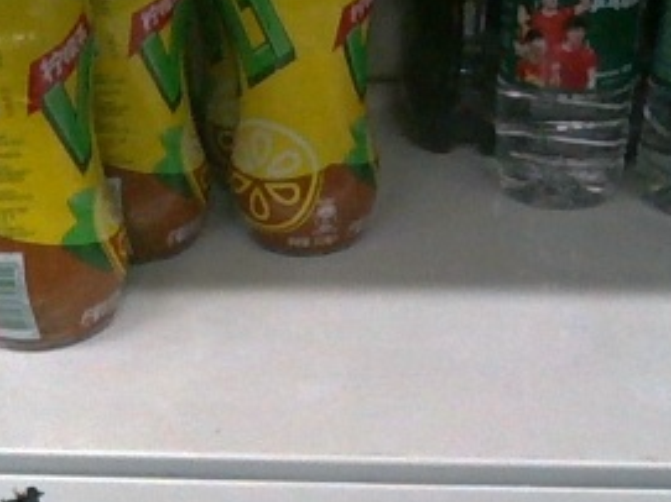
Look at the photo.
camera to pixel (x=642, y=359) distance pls 369 millimeters.
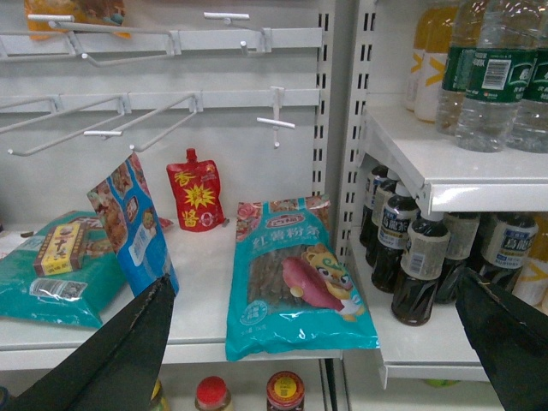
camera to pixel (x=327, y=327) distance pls 454 millimeters.
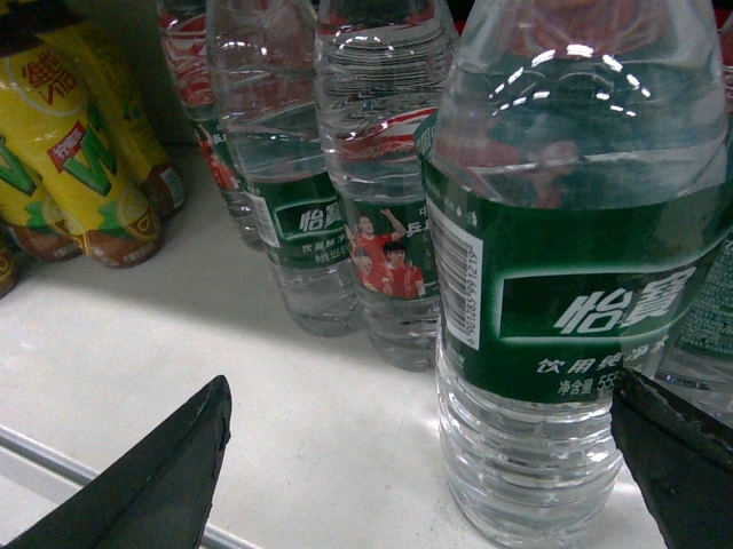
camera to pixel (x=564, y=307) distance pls 86 millimeters.
